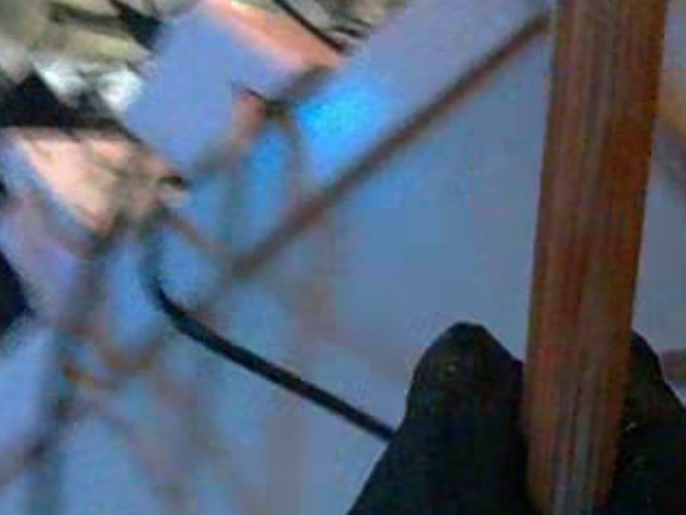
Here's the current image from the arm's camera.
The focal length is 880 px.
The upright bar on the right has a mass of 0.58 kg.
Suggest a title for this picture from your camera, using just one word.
Blur
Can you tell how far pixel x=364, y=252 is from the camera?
374 mm.
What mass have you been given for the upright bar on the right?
The upright bar has a mass of 0.58 kg.
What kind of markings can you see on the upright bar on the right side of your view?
It has lengthwise streaks that look like wood grain.
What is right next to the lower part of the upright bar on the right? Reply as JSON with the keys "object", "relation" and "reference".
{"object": "upright bar", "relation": "next to", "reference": "black rounded fingertips"}
